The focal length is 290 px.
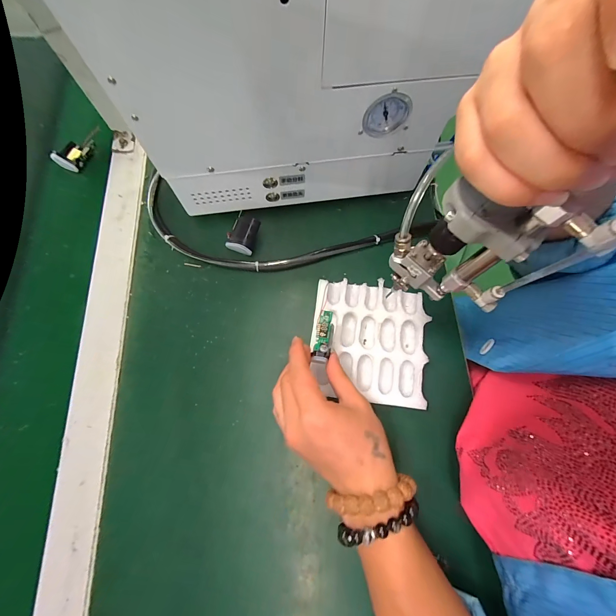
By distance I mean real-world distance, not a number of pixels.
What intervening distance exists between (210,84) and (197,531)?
41.5cm

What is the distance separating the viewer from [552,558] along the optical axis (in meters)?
0.190

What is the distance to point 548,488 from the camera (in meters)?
0.193

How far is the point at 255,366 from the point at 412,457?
0.632 feet

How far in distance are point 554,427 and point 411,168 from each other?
0.974 ft

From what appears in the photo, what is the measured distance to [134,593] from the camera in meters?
0.281

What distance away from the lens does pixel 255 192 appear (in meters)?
0.355

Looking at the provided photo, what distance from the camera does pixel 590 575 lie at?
0.541 feet

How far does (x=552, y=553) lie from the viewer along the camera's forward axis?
18.9cm

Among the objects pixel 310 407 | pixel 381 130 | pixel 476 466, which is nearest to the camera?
pixel 310 407

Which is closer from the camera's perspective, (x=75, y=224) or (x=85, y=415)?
(x=85, y=415)

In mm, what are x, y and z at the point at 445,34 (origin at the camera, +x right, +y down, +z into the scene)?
(102, -202, 216)

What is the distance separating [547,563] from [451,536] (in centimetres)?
11.4

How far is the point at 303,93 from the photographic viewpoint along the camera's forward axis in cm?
24.8

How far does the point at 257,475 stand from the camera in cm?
31.0

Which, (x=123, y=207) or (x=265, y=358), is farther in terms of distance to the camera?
(x=123, y=207)

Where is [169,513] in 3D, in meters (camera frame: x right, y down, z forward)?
(-0.142, 0.212, 0.301)

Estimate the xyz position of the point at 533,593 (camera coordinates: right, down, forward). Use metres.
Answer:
(0.155, 0.197, 0.201)

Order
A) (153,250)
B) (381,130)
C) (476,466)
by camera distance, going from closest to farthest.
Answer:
(476,466), (381,130), (153,250)

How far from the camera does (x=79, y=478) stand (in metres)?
0.298

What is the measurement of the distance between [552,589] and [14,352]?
54.5 centimetres

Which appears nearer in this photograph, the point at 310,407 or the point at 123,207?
the point at 310,407

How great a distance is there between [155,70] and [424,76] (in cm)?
21.4
